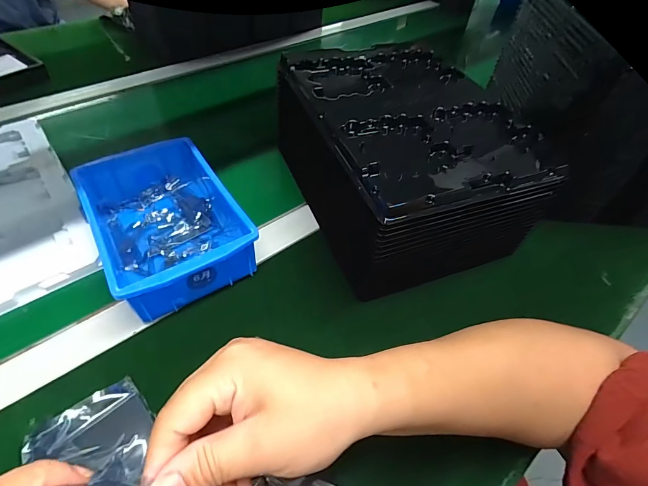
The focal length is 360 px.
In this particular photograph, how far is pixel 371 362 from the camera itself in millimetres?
203

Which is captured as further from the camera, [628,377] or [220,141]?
[220,141]

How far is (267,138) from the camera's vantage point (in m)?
0.59

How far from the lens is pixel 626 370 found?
235 mm

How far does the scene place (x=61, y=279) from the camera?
1.217 feet

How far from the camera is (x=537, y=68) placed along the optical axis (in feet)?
1.59

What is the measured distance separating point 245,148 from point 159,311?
0.33m

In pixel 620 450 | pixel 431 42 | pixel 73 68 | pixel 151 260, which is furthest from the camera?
pixel 431 42

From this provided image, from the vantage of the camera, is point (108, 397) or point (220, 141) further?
point (220, 141)

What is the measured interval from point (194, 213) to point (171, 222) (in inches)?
1.06

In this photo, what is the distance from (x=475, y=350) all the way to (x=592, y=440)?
0.09 m

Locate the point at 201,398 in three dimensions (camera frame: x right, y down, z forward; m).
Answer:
(-0.056, 0.071, 0.166)

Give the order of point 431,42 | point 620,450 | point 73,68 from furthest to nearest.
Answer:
point 431,42 > point 73,68 > point 620,450

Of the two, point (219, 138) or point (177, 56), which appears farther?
point (177, 56)

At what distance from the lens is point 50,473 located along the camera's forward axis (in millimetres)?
142

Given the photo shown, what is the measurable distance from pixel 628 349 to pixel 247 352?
0.28m

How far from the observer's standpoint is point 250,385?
167 millimetres

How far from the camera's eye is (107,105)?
0.60m

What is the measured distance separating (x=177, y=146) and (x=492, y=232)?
0.38 meters

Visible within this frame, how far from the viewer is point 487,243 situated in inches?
15.27

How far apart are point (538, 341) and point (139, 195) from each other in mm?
445

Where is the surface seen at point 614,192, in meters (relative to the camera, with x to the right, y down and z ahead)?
(0.378, -0.066, 0.474)

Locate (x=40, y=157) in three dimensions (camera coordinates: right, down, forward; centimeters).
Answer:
(-37.9, -11.5, 48.7)
